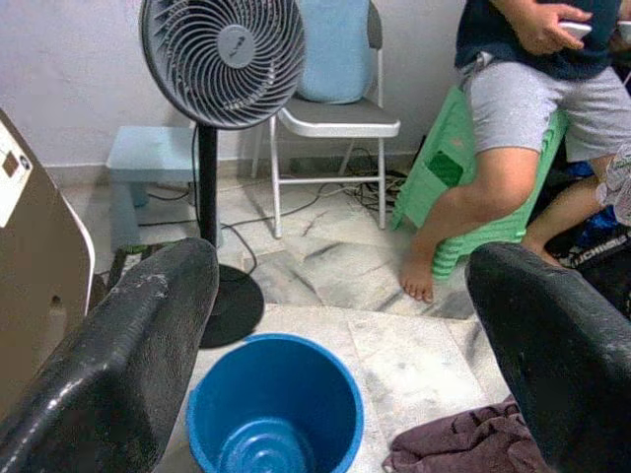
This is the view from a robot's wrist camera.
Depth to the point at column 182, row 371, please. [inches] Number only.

3.2

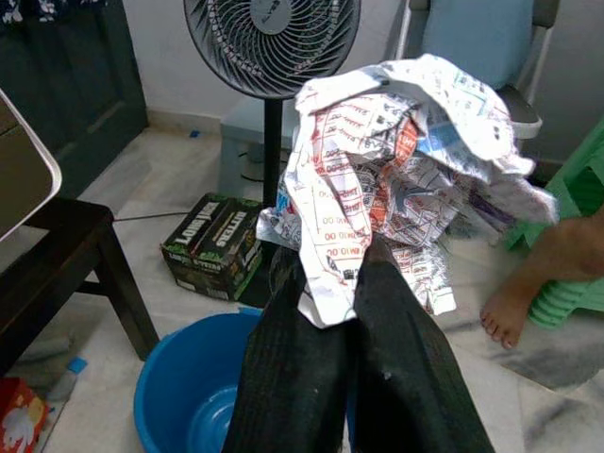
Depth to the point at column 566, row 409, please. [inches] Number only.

32.6

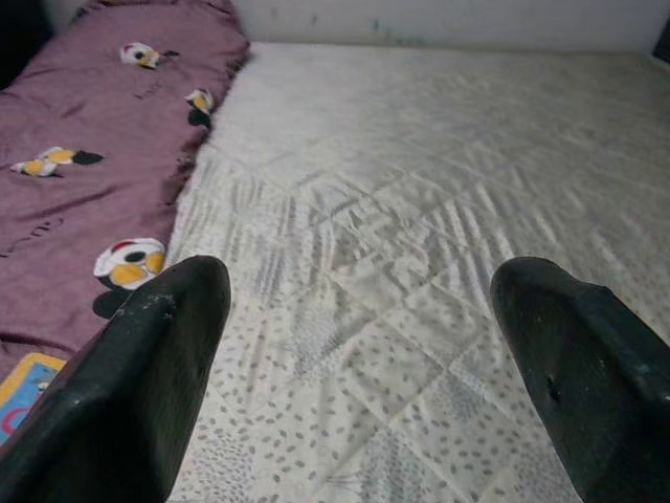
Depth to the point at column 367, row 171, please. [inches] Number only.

30.2

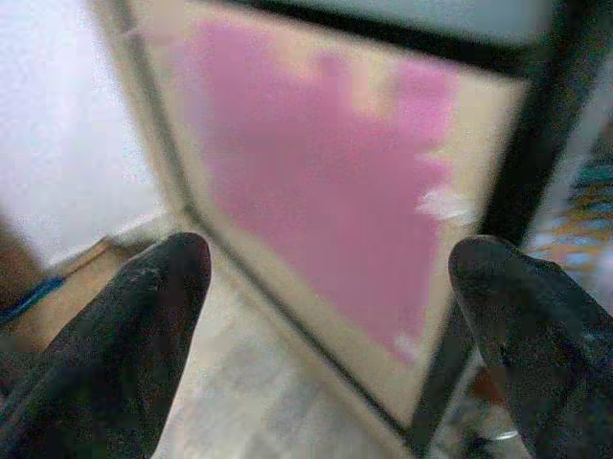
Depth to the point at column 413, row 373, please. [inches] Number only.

20.7

